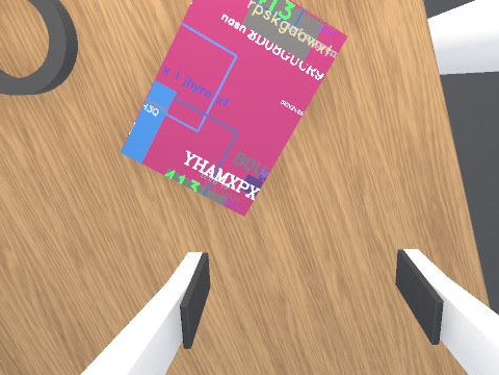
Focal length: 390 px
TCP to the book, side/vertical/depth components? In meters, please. Left by 0.051m, then up by 0.060m, then forward by 0.242m.
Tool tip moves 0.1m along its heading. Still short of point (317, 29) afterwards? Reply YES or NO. YES.
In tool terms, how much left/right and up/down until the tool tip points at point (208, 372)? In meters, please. Left by 0.094m, then down by 0.277m.
